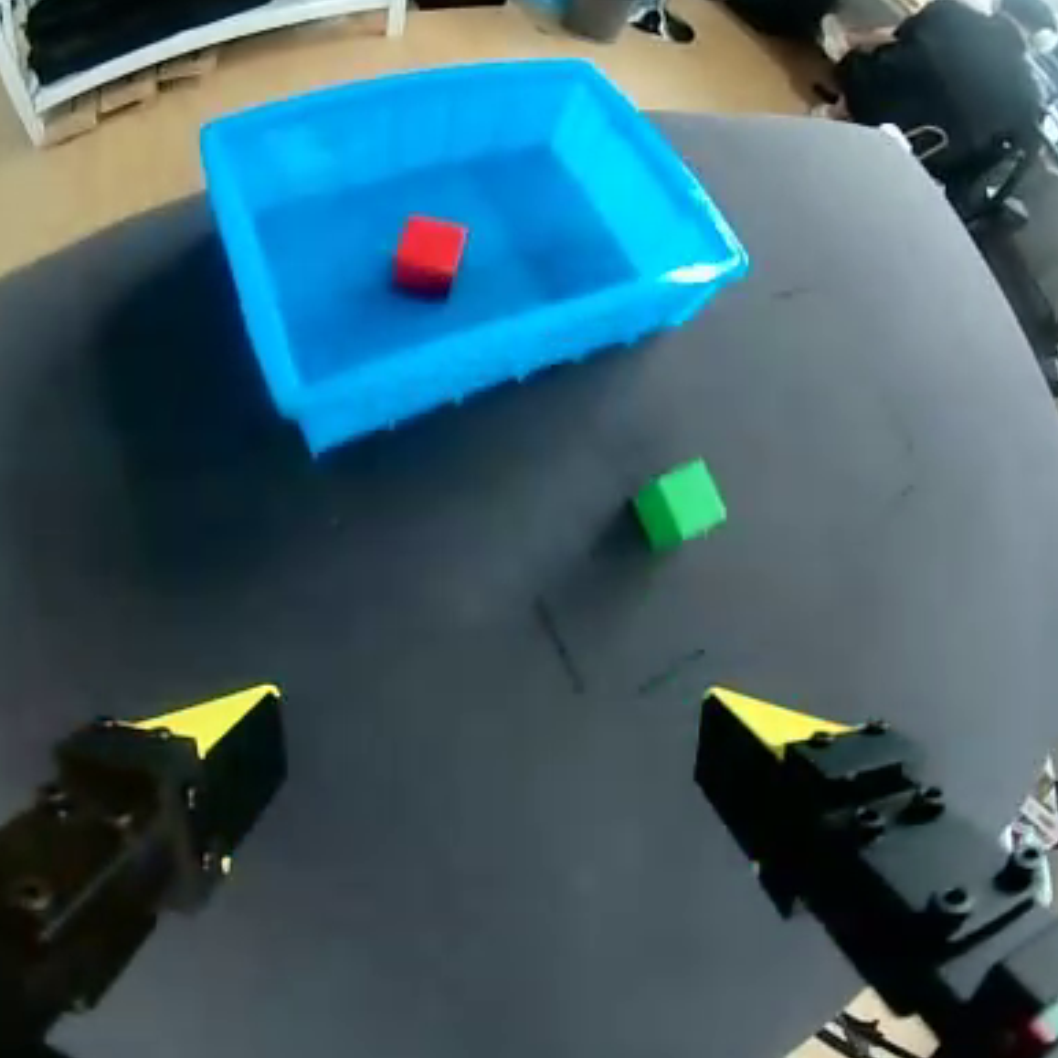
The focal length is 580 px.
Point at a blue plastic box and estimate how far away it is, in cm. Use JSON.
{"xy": [601, 242], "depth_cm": 31.7}
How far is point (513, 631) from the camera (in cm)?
25.3
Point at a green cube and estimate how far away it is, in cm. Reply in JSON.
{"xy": [678, 502], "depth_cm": 25.2}
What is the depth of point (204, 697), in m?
0.220
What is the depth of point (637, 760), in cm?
24.7
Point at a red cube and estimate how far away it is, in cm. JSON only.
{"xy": [428, 248], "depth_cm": 25.6}
